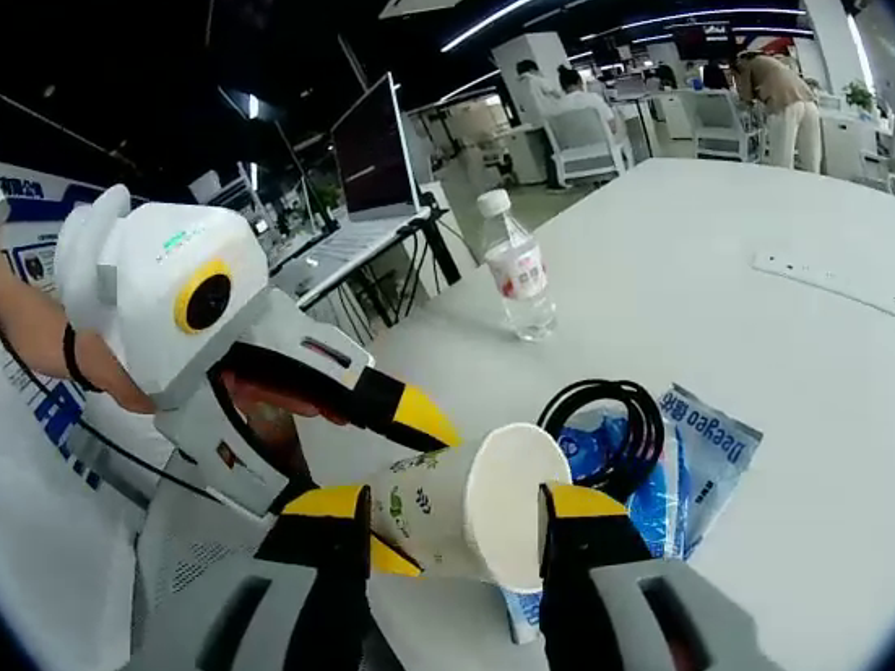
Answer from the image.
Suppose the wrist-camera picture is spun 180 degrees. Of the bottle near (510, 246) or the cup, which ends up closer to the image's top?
The cup
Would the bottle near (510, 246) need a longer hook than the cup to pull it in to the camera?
Yes
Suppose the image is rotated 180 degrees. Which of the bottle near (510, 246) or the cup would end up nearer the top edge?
The cup
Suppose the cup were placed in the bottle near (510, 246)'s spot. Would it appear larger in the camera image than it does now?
No
